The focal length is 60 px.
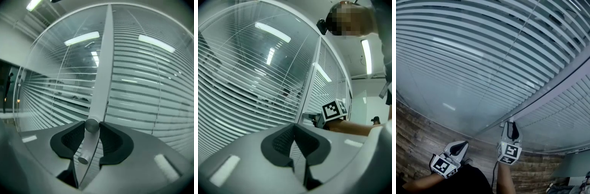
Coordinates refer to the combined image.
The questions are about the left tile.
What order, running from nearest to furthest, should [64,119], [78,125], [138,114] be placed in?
[78,125], [138,114], [64,119]

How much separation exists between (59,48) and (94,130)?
0.407 m

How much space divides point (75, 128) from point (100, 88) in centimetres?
9.8

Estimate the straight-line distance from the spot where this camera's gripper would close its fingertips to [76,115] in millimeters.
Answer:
76

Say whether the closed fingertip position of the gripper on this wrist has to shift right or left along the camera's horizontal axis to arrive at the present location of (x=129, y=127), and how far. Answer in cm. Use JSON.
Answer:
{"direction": "right", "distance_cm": 9.2}

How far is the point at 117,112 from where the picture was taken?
5.16 inches

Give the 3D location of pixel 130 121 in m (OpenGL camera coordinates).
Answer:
(0.081, -0.057, -0.121)

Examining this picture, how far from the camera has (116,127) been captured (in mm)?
77

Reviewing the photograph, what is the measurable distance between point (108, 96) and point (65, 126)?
10.1cm

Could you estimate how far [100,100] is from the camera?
12.7cm

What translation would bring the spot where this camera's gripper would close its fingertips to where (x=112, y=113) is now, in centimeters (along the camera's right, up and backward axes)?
(5.0, 1.2, -2.6)

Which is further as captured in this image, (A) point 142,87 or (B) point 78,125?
(A) point 142,87

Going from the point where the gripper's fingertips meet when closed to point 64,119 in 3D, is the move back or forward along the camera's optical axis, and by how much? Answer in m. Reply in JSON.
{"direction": "forward", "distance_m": 0.069}

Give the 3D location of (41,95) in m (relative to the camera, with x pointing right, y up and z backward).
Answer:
(-0.292, 0.003, -0.224)

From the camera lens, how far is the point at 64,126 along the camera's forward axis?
72 millimetres

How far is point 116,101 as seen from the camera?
134 mm

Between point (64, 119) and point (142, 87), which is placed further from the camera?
point (64, 119)

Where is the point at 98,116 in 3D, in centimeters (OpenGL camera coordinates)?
(0.4, -4.3, -12.3)

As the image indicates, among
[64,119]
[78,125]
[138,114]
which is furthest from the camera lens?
[64,119]

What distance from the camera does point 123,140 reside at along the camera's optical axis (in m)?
0.047

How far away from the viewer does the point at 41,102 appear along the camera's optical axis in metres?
0.220

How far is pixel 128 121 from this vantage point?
122mm

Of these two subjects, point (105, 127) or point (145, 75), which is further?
point (145, 75)

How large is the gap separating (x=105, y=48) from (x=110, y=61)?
5.3cm

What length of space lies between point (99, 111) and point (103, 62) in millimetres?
126

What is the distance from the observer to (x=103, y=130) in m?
0.089

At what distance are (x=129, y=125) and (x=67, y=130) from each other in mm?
132
